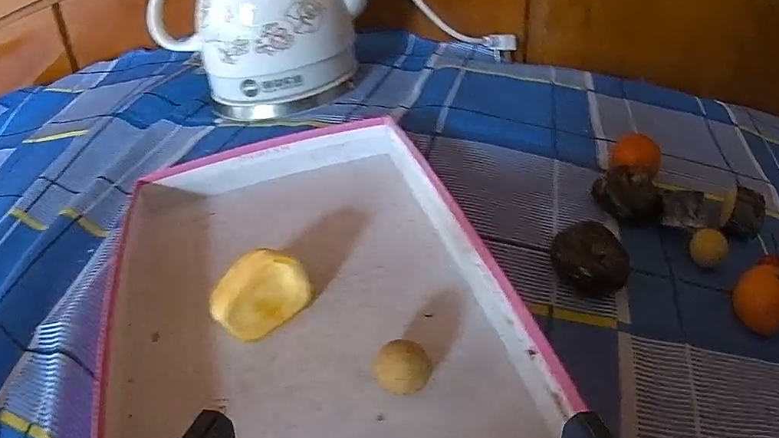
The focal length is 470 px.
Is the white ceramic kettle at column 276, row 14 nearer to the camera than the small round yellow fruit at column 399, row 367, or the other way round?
small round yellow fruit

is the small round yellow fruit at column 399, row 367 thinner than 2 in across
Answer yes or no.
yes

